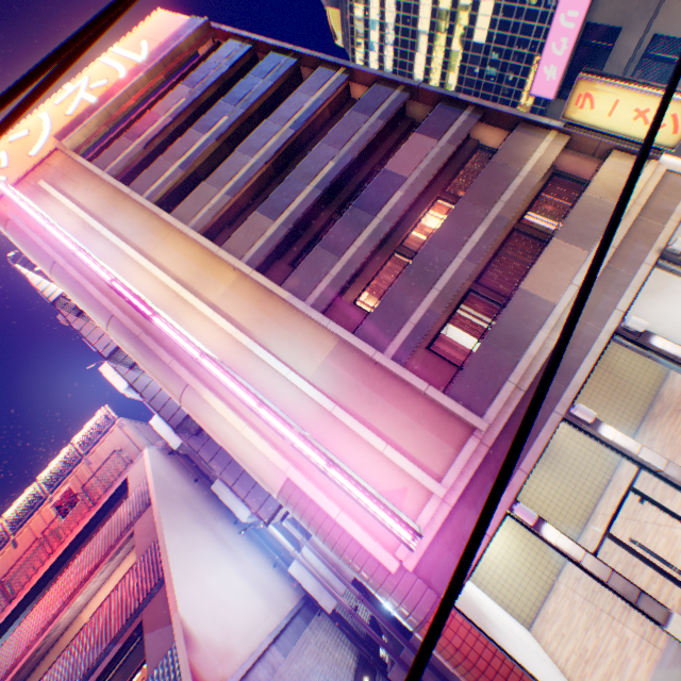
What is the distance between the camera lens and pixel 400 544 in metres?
8.15

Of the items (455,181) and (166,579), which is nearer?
(166,579)

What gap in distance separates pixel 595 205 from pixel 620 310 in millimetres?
3487

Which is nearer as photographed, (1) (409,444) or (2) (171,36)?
(1) (409,444)

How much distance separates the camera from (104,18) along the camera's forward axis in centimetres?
156

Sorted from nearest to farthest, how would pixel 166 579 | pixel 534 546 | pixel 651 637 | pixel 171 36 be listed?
pixel 651 637 < pixel 166 579 < pixel 534 546 < pixel 171 36

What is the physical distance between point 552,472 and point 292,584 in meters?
12.0

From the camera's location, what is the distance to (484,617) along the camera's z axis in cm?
922

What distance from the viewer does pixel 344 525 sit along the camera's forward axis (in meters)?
8.38

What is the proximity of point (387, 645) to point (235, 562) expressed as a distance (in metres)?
5.95

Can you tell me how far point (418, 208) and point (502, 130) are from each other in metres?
4.19

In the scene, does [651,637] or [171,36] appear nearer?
[651,637]

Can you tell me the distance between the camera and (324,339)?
35.1 ft

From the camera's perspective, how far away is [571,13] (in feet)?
54.5

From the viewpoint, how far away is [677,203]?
33.7ft

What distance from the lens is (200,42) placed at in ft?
60.2

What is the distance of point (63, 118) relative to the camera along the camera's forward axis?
1809 centimetres

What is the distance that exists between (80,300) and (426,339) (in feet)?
43.9

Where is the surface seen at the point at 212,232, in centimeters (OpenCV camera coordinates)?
(-538, -453, 1430)

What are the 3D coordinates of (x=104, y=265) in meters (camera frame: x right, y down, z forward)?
(-8.24, -2.62, 11.90)

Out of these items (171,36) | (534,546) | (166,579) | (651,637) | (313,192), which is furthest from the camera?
(171,36)

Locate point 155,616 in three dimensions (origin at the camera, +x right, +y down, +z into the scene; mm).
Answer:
(-5151, 7704, 9500)

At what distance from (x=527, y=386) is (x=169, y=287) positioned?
1225 cm
